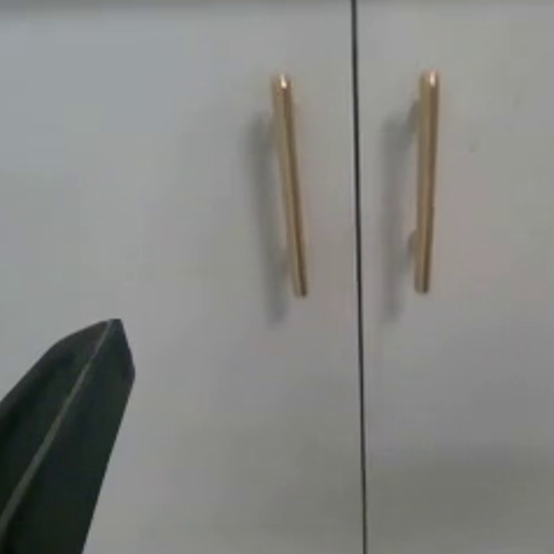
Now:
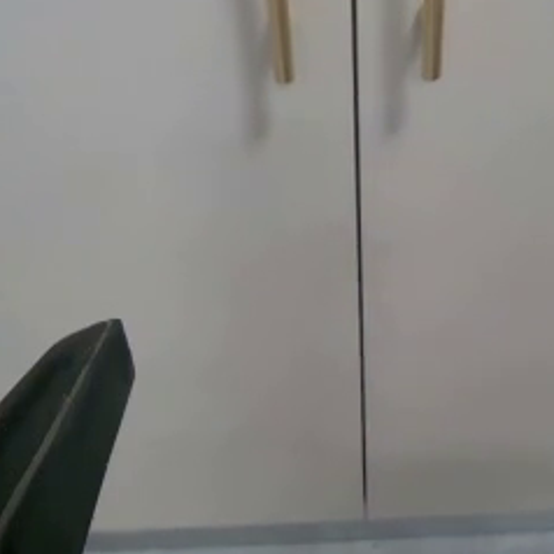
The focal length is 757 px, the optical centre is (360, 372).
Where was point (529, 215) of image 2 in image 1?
[508, 375]
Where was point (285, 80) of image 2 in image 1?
[301, 293]
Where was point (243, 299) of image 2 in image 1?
[260, 438]
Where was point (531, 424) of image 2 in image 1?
[514, 528]
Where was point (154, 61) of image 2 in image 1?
[191, 273]
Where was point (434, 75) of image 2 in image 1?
[425, 288]
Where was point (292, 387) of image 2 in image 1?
[302, 502]
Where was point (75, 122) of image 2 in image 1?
[123, 315]
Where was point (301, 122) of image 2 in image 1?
[313, 312]
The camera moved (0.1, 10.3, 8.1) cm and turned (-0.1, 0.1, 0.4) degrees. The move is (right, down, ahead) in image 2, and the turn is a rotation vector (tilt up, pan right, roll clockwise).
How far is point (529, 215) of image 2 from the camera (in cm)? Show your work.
Same point in image 1: (508, 375)
Lens distortion: small
Without the rotation = (508, 375) rotated by (0.1, -0.1, -0.4) degrees = (507, 373)
Disparity in y = 373 - 215 = 158 px
Pixels from centre = 373 - 372 = 1 px
Depth = (focal length * move down - pixels from centre * move ahead) / disparity = (757 * 10.3 - 1 * 8.1) / 158 = (7797.1 - 8.1) / 158 = 7789 / 158 = 49.3 cm
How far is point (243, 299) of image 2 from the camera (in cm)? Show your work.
Same point in image 1: (260, 438)
Lens distortion: small
Without the rotation = (260, 438) rotated by (0.1, -0.1, -0.4) degrees = (259, 437)
Disparity in y = 437 - 299 = 138 px
Pixels from centre = 437 - 372 = 65 px
Depth = (focal length * move down - pixels from centre * move ahead) / disparity = (757 * 10.3 - 65 * 8.1) / 138 = (7797.1 - 526.5) / 138 = 7270.6 / 138 = 52.7 cm
